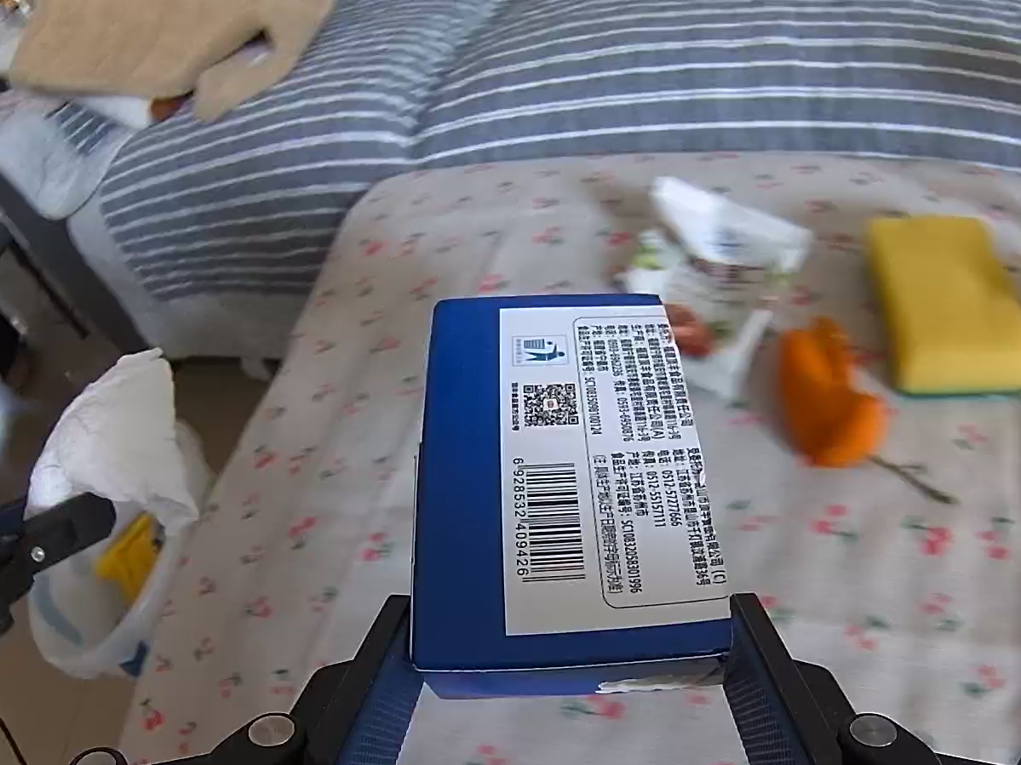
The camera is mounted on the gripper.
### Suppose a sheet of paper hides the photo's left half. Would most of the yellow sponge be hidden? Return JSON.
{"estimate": "no"}

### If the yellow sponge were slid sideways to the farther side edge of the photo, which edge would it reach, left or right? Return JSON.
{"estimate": "left"}

